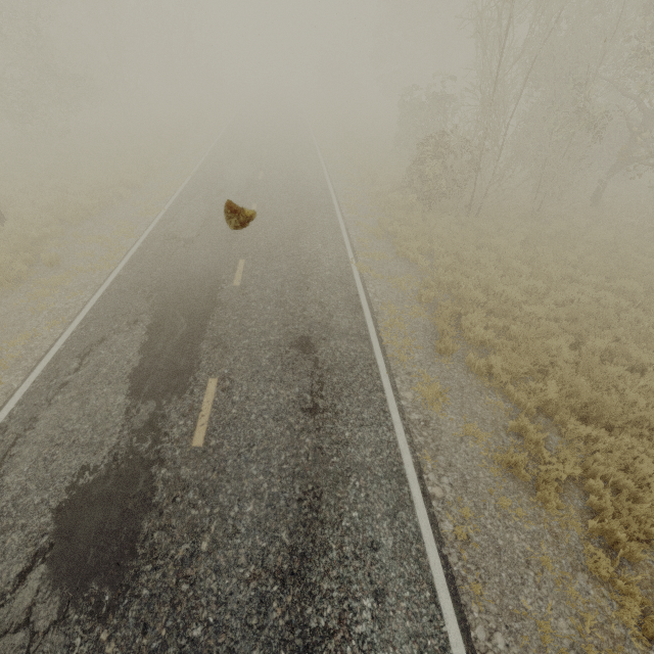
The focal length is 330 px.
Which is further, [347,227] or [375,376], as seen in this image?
[347,227]

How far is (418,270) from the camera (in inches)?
442

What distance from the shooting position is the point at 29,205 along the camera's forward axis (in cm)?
1303

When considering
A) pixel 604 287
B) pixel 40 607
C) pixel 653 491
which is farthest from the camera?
pixel 604 287

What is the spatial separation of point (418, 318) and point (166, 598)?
305 inches

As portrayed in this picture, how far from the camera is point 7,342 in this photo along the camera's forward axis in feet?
24.1

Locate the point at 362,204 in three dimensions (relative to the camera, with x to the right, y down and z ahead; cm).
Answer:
(170, -589, 1577)

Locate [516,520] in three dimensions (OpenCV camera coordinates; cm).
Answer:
(303, 310, 523)

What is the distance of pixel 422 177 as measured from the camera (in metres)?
17.0

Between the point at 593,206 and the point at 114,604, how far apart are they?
22.3 metres

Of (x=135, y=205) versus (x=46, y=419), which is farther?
(x=135, y=205)

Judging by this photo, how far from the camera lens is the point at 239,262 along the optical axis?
34.0ft

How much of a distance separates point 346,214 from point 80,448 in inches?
498

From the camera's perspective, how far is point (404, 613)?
4.13 meters

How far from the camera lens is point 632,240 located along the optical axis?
1393 cm

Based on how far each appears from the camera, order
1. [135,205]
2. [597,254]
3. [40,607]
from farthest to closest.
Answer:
[135,205] → [597,254] → [40,607]

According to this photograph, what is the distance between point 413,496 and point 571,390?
4.54m

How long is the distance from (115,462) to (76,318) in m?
4.63

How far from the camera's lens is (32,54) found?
1677cm

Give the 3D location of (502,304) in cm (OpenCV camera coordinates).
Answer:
(505, -66, 943)

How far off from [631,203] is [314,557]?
23.9 metres

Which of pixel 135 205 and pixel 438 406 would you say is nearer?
pixel 438 406

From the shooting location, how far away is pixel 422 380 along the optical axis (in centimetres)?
740
